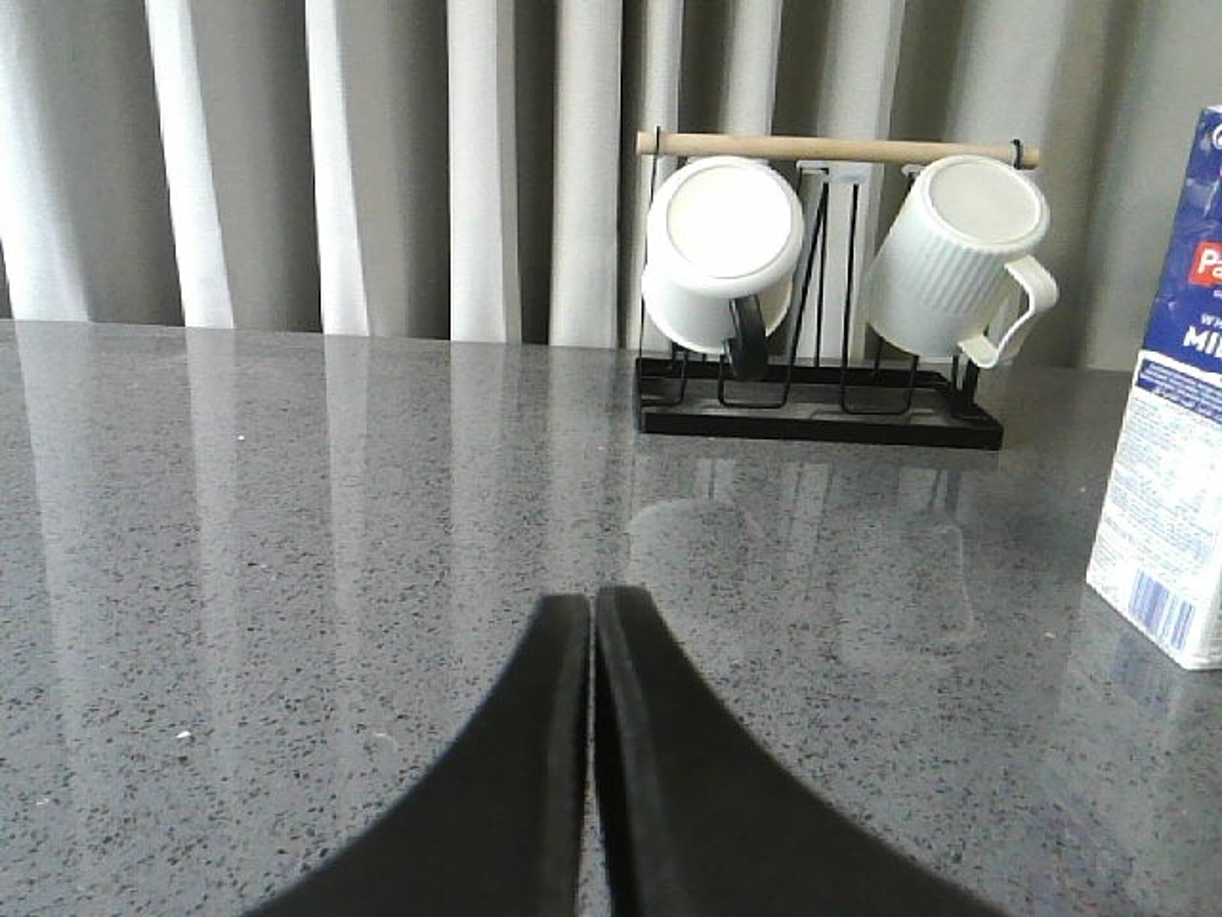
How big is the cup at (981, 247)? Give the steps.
True size ≈ 11.5 cm
Edges: (925, 356), (1019, 175)
Size in the image = √((1019 − 925)² + (356 − 175)²) = 204 px
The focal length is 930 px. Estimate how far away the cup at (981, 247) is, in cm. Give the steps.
Distance from the camera = focal length × true size ÷ size in the image = 930 × 11.5 ÷ 204 = 52.4 cm
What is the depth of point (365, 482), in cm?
49.0
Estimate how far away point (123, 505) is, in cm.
45.4
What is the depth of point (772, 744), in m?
0.313
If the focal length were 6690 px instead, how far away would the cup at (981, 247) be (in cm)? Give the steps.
Distance from the camera = focal length × true size ÷ size in the image = 6690 × 11.5 ÷ 204 = 377.1 cm
